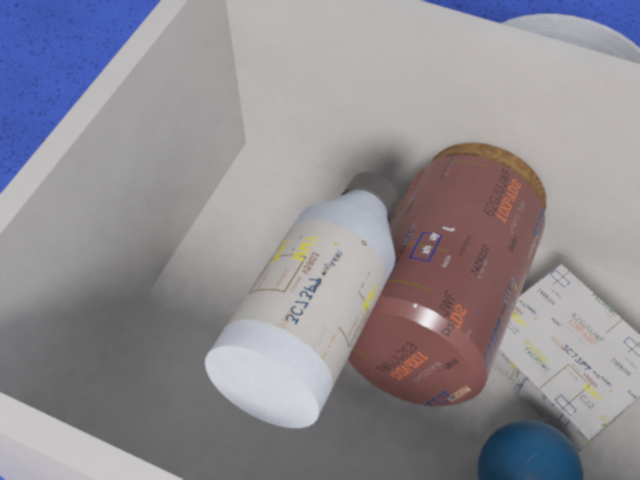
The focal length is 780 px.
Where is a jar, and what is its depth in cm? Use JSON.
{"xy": [453, 275], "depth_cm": 40.6}
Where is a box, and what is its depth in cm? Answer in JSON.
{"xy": [570, 357], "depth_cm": 46.7}
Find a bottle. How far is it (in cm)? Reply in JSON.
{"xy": [308, 306], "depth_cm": 34.1}
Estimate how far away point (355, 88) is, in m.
0.49
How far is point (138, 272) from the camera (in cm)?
50.1
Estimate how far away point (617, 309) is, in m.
0.52
